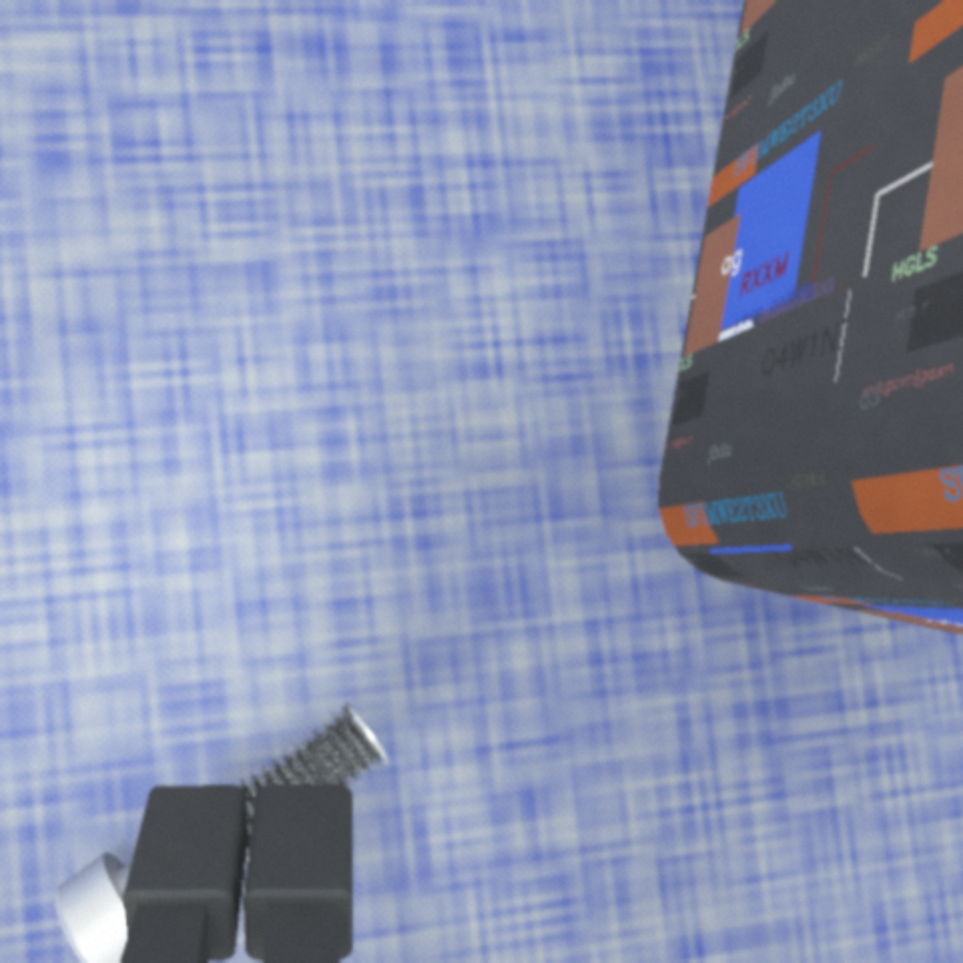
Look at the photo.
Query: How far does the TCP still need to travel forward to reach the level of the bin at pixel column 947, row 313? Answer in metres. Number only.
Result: 0.007
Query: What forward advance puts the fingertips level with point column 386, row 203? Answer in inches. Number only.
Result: 2.6
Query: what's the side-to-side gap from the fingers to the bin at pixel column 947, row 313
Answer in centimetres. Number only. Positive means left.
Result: -6.8
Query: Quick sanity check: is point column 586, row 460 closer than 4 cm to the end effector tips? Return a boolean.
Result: False
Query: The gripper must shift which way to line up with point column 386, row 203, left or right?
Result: right
